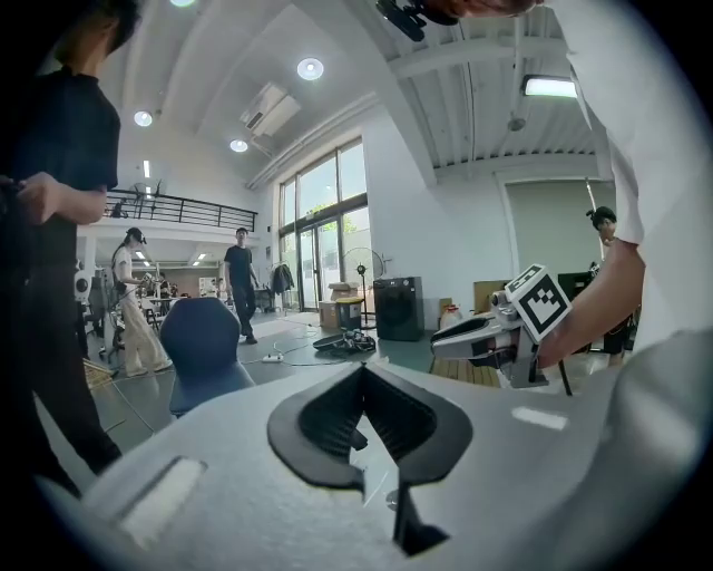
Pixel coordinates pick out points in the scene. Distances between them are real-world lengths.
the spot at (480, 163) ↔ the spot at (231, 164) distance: 7.319 meters.
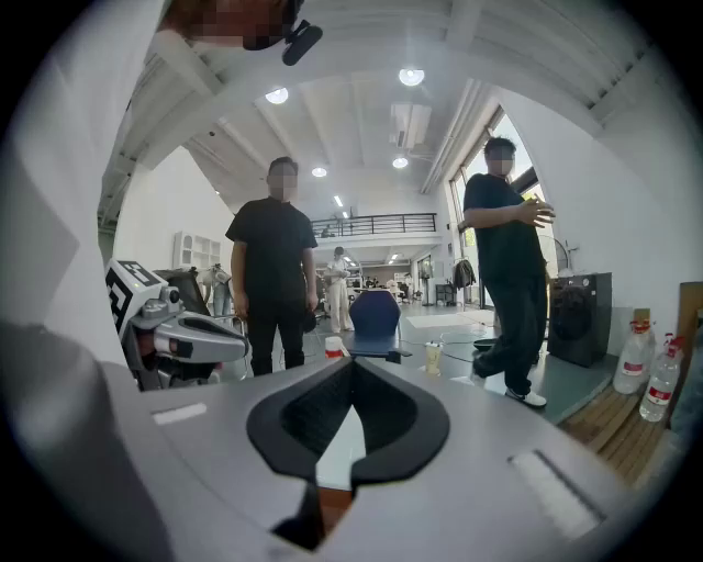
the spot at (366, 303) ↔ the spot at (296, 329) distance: 0.685 meters.
